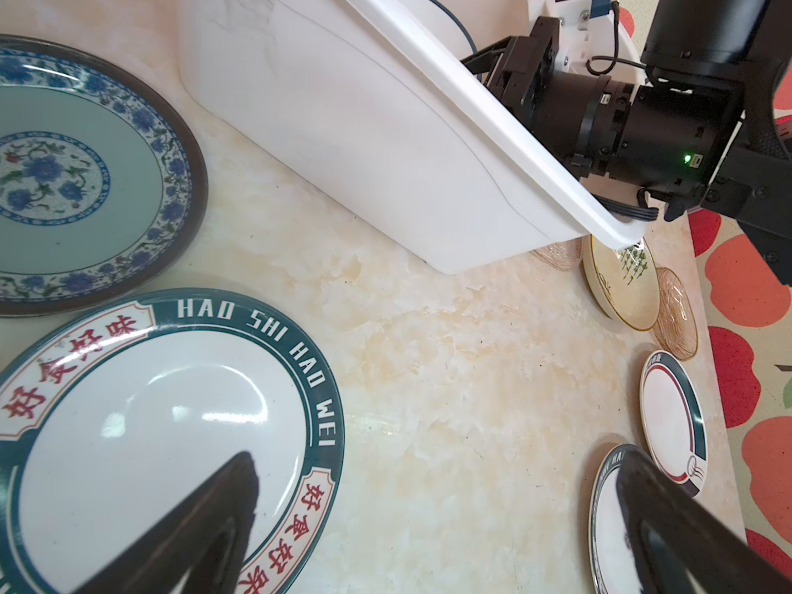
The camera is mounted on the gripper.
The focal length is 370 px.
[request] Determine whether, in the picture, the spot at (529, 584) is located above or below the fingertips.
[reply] Below.
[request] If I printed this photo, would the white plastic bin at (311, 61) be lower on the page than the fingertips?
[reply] No.
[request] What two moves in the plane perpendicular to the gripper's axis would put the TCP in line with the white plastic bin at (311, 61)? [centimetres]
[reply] Left: 6.5 cm and up: 8.7 cm.
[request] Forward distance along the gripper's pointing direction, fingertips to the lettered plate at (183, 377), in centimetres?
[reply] 10.8 cm.
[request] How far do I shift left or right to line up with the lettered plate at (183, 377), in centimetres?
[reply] Left: 15.0 cm.
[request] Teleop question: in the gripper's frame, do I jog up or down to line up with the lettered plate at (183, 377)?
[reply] Down.
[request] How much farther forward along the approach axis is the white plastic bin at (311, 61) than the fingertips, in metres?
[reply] 0.162 m.
